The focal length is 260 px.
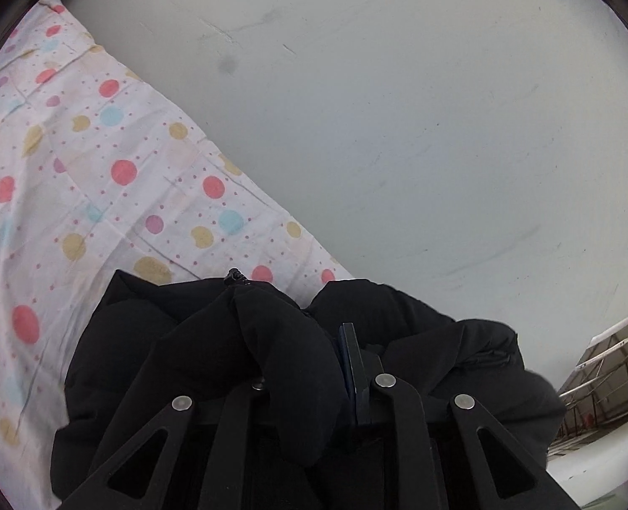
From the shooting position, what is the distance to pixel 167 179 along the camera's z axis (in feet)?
0.59

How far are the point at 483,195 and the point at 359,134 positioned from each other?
209mm

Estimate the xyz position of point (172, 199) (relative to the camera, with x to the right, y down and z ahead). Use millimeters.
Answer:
(-112, -45, 180)

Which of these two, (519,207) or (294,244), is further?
(519,207)

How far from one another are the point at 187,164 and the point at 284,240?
12.3 centimetres

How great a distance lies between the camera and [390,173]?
1.095 feet

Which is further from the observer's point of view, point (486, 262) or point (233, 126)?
point (486, 262)

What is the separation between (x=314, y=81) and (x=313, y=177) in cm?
13.8

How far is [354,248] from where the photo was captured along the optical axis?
1.446ft

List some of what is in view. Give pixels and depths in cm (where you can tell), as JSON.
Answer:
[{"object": "polka-dot bedsheet", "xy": [83, 180]}, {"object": "black padded jacket", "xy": [154, 356]}, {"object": "pale grey wall", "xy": [397, 126], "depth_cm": 28.5}]

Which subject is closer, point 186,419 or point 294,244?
point 186,419

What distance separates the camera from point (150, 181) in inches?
6.64

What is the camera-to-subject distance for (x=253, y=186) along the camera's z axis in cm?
24.9

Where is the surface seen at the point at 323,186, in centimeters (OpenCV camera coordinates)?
(1.3, -10.0, 36.6)

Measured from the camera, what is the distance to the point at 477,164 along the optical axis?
0.29 m

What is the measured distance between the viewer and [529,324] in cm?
52.9

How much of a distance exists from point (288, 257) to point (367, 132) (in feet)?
0.62

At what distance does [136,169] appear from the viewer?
0.16m
